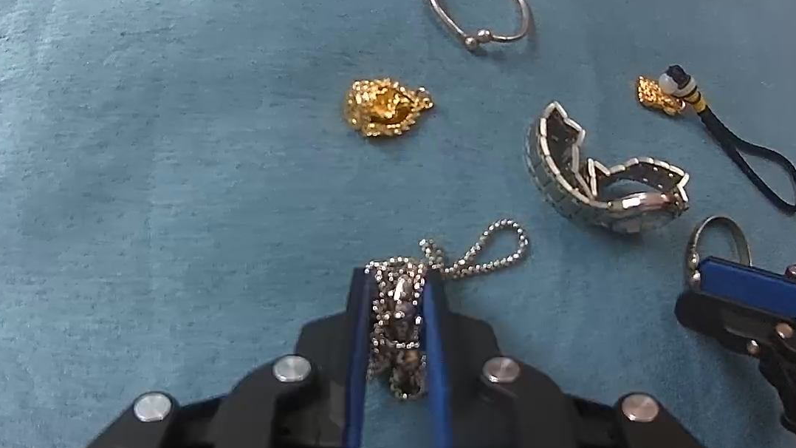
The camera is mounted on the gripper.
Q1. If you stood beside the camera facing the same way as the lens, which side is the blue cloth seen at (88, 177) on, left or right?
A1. Left.

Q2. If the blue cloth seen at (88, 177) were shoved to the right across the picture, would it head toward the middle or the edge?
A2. The middle.

